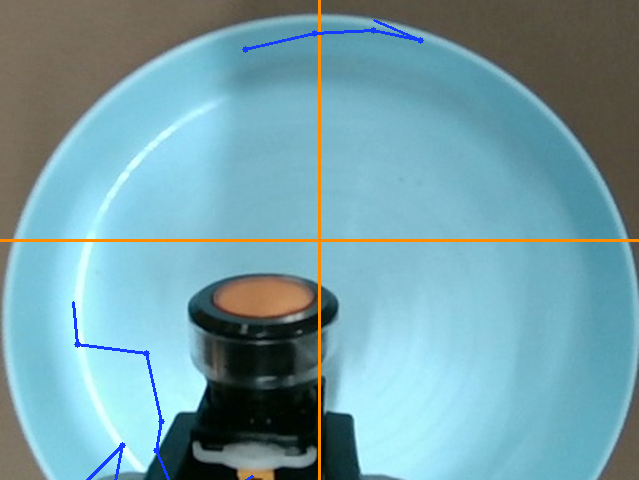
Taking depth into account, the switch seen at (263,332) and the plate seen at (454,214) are 9 cm apart.
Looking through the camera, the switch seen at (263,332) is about 12 cm away.
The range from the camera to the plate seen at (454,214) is 19 cm.
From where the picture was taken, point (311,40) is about 17 cm away.
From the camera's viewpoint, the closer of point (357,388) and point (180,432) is point (180,432).
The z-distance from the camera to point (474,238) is 19 cm.
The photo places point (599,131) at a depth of 19 cm.
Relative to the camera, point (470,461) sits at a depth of 20 cm.
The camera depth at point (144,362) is 19 cm.
